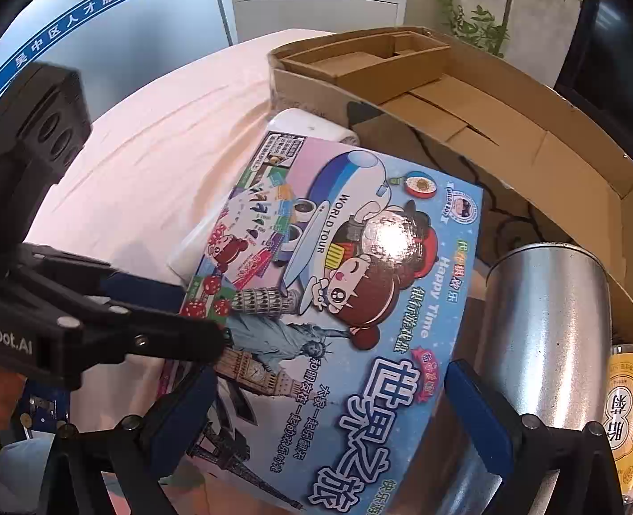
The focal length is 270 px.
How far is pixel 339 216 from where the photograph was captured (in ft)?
0.417

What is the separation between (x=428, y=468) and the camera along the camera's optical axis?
0.116m

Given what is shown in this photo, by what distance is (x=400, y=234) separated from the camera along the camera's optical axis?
0.120 meters

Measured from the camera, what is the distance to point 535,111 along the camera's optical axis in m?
0.288

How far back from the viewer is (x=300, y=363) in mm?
106

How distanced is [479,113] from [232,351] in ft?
1.301

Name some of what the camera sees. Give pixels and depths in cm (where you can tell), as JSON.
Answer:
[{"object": "open cardboard box", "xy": [462, 107], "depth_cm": 30.1}, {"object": "silver metal can", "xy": [547, 330]}, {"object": "yellow-labelled bottle", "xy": [631, 415]}]

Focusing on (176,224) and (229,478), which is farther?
(176,224)

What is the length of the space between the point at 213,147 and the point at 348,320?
0.248m

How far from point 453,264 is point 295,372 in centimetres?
8.2

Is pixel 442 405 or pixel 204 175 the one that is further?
pixel 204 175

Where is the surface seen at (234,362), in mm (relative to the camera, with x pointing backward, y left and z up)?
(-112, 37, -45)

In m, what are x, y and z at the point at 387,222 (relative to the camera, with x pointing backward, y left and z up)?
(-0.122, -0.032, 0.016)

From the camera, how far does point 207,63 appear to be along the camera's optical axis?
0.459 m

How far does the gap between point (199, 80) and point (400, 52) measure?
1.139ft

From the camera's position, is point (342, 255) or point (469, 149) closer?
point (342, 255)

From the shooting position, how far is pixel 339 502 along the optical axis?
0.270ft

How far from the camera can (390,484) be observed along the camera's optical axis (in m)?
0.082
